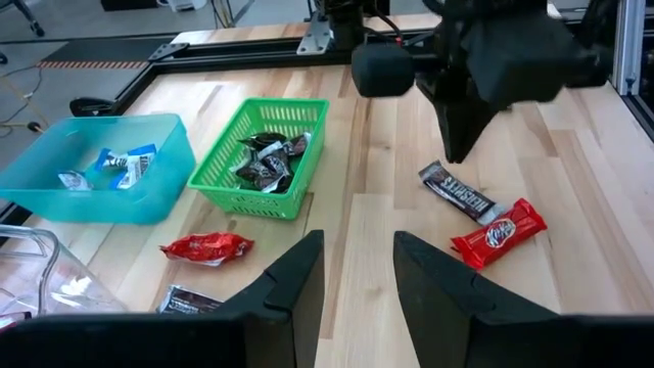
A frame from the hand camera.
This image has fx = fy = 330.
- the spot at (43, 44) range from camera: 324.2 cm
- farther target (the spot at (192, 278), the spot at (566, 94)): the spot at (566, 94)
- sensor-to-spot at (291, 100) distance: 40.3 cm
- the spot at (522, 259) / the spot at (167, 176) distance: 37.2 cm
